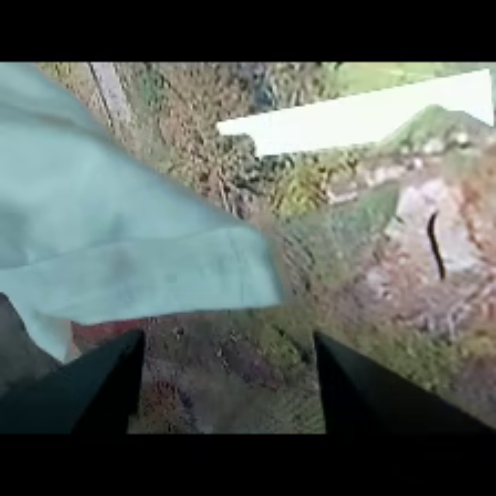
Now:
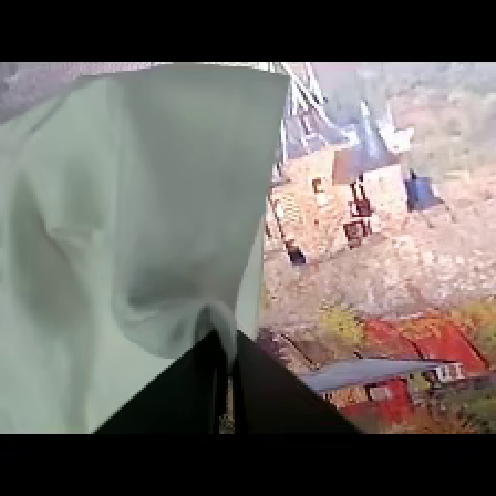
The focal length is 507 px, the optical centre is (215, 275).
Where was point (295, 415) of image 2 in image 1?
on the gripper
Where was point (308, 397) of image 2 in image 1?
on the gripper
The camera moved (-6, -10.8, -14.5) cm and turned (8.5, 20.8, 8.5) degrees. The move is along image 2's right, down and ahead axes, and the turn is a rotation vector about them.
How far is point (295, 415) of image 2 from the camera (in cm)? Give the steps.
In image 1: it moves with the camera, so can't triangulate
Estimated depth ≈ 12.7 cm
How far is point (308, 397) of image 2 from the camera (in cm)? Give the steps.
In image 1: it moves with the camera, so can't triangulate
Estimated depth ≈ 13.5 cm
